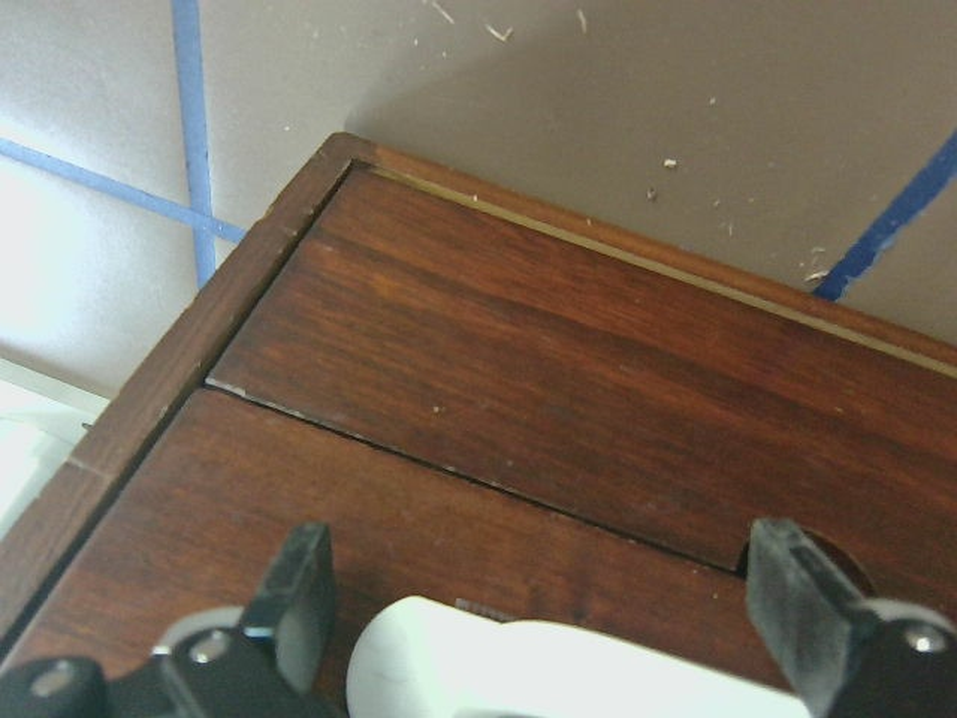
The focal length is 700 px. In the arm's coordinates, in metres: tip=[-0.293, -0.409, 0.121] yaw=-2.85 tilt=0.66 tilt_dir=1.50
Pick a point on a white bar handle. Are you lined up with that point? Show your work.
White bar handle: at (554, 675)
Going straight down, the gripper lands at: (621, 211)
Gap right in the picture: about 0.010 m (measured parallel to the ground, though from here the point appears left of the landing spot)
Gap up in the picture: about -0.012 m
Picture right, in the arm's axes = (cos(yaw), sin(yaw)) = (cos(-2.85), sin(-2.85)) = (-0.958, -0.287)
Picture up, in the arm's axes = (-sin(yaw), cos(yaw)) = (0.287, -0.958)
Move = gap right * picture right + gap up * picture up = 0.010 * (-0.958, -0.287) + (-0.012) * (0.287, -0.958) = (-0.013, 0.009) m
Goal = tip + move = (-0.293, -0.409) + (-0.013, 0.009) = (-0.306, -0.400) m
Distance to move = sqrt((-0.013)^2 + 0.009^2) = 0.016 m
Lined up (within 0.02 m)? 0.016 < 0.02, so yes
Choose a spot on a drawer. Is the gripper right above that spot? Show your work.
Drawer: at (269, 494)
Going straight down, the gripper lands at: (621, 211)
Gap right in the picture: about -0.059 m
Gap up in the picture: about 0.007 m (measured parallel to the ground, though from here the point appears below the landing spot)
Picture right, in the arm's axes = (cos(yaw), sin(yaw)) = (cos(-2.85), sin(-2.85)) = (-0.958, -0.287)
Picture up, in the arm's axes = (-sin(yaw), cos(yaw)) = (0.287, -0.958)
Move = gap right * picture right + gap up * picture up = -0.059 * (-0.958, -0.287) + 0.007 * (0.287, -0.958) = (0.059, 0.010) m
Goal = tip + move = (-0.293, -0.409) + (0.059, 0.010) = (-0.234, -0.399) m
Distance to move = sqrt(0.059^2 + 0.010^2) = 0.060 m
Lined up (within 0.02 m)? 0.060 >= 0.02, so no
